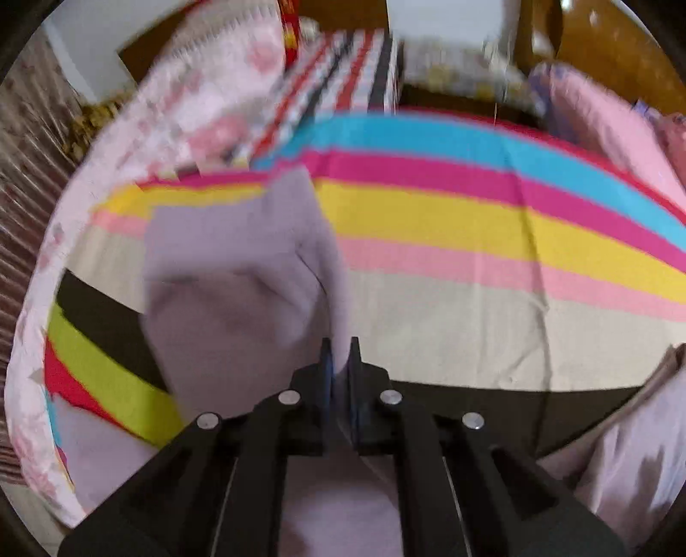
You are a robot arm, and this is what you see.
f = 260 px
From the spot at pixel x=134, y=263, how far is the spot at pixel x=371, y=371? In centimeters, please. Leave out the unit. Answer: 20.2
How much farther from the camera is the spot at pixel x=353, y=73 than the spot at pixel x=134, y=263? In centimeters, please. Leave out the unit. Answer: 43.9
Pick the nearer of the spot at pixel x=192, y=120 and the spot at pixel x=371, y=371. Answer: spot at pixel x=371, y=371
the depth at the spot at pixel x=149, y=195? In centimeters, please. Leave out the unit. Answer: 20.9
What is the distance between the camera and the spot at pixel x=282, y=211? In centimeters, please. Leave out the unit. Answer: 16.6
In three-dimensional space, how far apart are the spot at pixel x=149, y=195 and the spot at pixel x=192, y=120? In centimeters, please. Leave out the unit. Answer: 42.3
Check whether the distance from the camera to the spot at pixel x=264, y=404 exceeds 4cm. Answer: Yes.
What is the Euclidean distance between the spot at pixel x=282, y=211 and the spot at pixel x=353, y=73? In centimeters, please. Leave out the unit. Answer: 72.8
